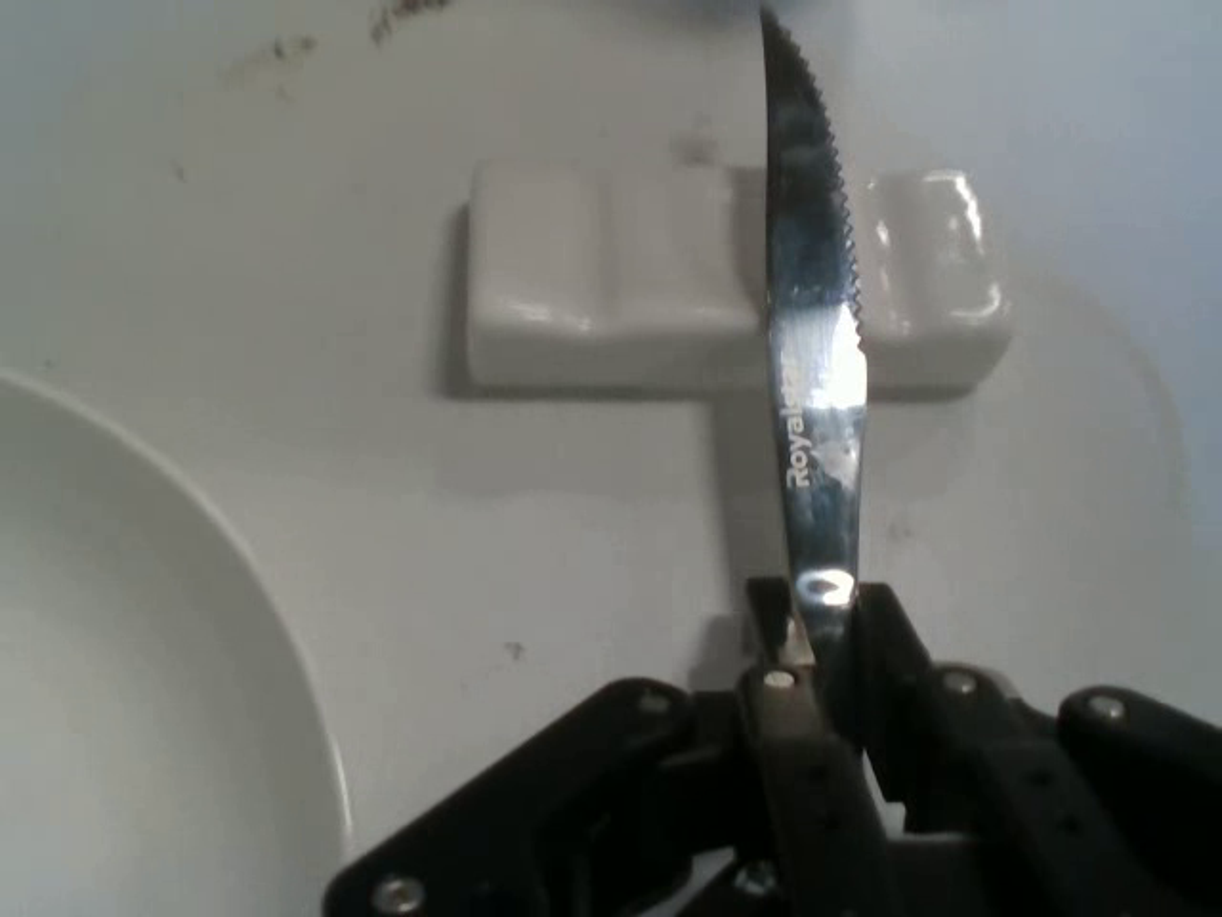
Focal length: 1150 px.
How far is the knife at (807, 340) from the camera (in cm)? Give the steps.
Actual size ≈ 1.4 cm
Edges: (770, 342), (858, 339)
Size in the image = √((858 − 770)² + (342 − 339)²) = 88 px
Depth = focal length × actual size ÷ size in the image = 1150 × 1.4 ÷ 88 = 18.3 cm
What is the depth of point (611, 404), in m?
0.227
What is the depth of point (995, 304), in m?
0.221
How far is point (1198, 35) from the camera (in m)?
0.280
